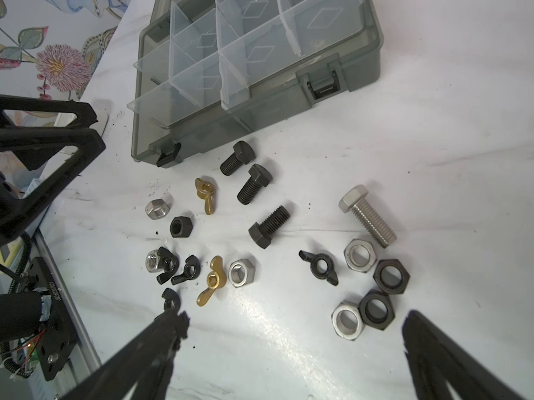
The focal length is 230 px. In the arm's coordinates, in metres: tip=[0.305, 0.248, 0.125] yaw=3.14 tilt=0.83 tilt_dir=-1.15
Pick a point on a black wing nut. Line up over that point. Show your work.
Black wing nut: pixel (170, 298)
Going straight down, the gripper lands at: (341, 289)
Gap right in the picture ~ -0.195 m
Gap up in the picture ~ -0.016 m
Picture right, in the arm's axes = (cos(yaw), sin(yaw)) = (cos(3.14), sin(3.14)) = (-1.000, 0.002)
Picture up, in the arm's axes = (-sin(yaw), cos(yaw)) = (-0.002, -1.000)
Move = gap right * picture right + gap up * picture up = -0.195 * (-1.000, 0.002) + (-0.016) * (-0.002, -1.000) = (0.195, 0.016) m
New position = tip + move = (0.305, 0.248) + (0.195, 0.016) = (0.500, 0.264) m
Distance to move = sqrt(0.195**2 + 0.016**2) = 0.196 m
Lined up before the move (within 0.02 m)? 0.196 >= 0.02, so no
